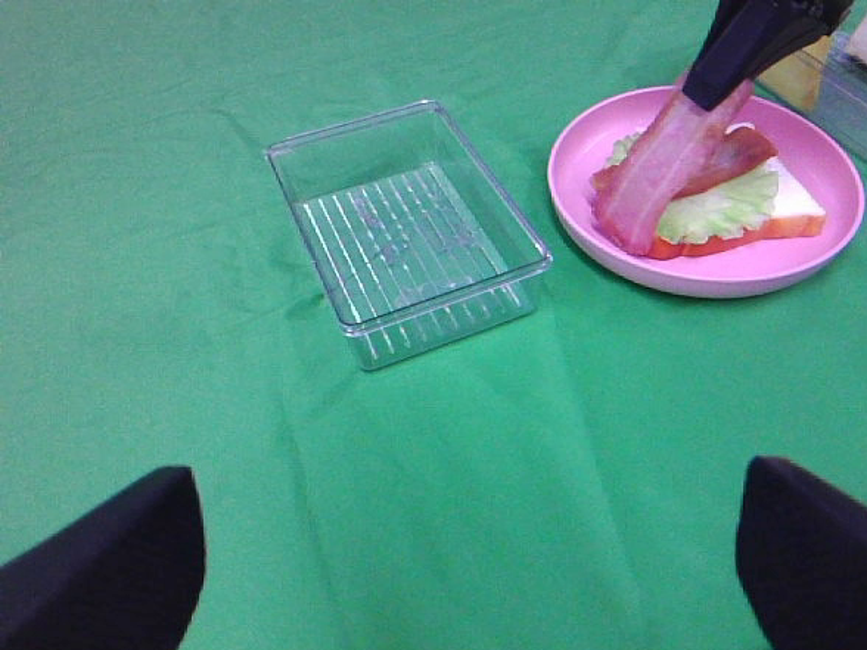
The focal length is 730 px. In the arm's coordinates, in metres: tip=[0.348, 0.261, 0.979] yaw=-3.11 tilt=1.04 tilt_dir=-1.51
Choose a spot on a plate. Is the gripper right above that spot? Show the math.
Plate: pixel (764, 266)
Where the gripper would land: below the image
Gap right in the image ≈ 0.190 m
Gap up in the image ≈ 0.277 m
Image right, in the arm's axes = (cos(yaw), sin(yaw)) = (cos(-3.11), sin(-3.11)) = (-1.000, -0.032)
Image up, in the arm's axes = (-sin(yaw), cos(yaw)) = (0.032, -1.000)
Move = gap right · image right + gap up · image up = 0.190 · (-1.000, -0.032) + 0.277 · (0.032, -1.000) = (-0.181, -0.283) m
Goal = tip + move = (0.348, 0.261) + (-0.181, -0.283) = (0.167, -0.022) m
Distance to move = √((-0.181)² + (-0.283)²) = 0.336 m
Lined up (within 0.02 m)? 0.336 ≥ 0.02, so no
